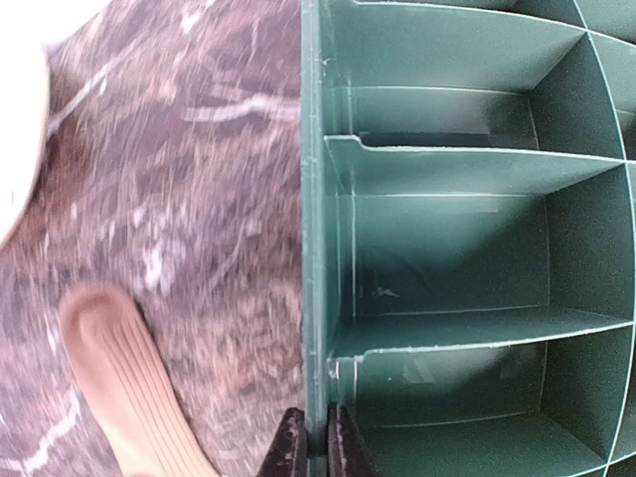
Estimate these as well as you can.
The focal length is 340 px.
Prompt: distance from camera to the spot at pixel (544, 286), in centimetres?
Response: 14.5 cm

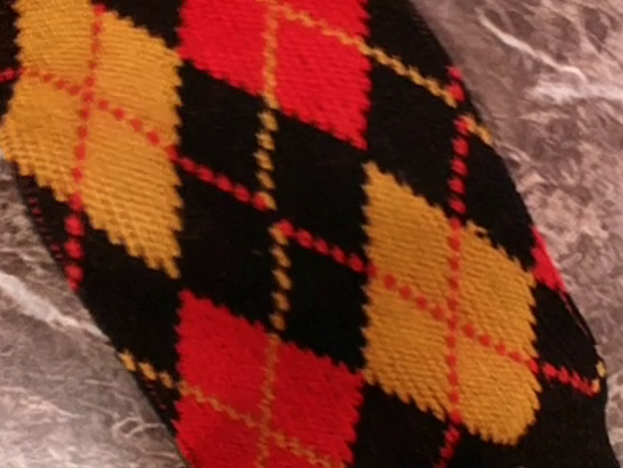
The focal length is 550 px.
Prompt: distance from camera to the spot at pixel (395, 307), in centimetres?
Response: 9.1 cm

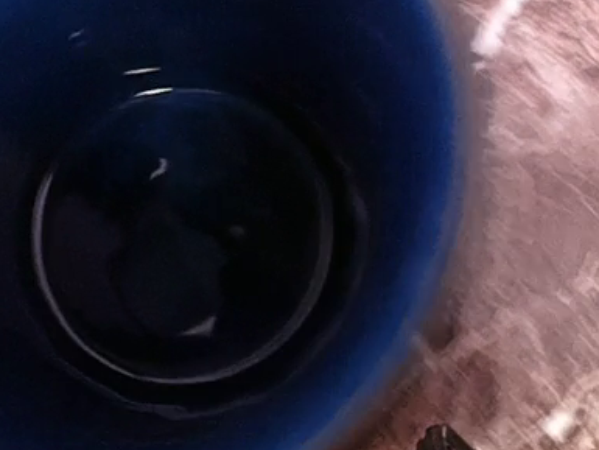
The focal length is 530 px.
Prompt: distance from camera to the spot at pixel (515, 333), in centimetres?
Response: 13.0 cm

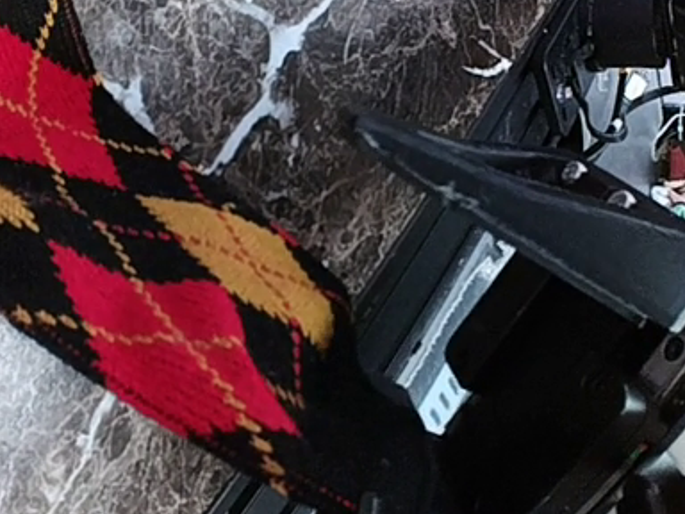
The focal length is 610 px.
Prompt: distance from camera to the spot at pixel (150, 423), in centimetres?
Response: 20.1 cm

